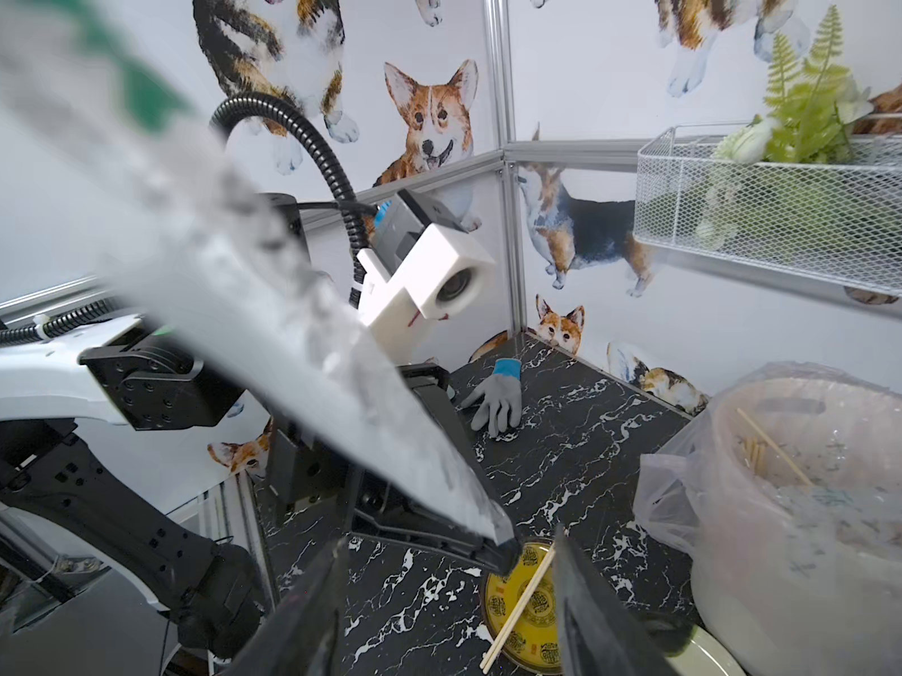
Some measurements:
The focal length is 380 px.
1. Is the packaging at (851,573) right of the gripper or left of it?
Right.
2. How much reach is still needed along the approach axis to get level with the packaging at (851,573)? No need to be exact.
10 centimeters.
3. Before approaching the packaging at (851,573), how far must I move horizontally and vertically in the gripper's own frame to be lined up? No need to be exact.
Right by 27 centimeters, then down by 16 centimeters.
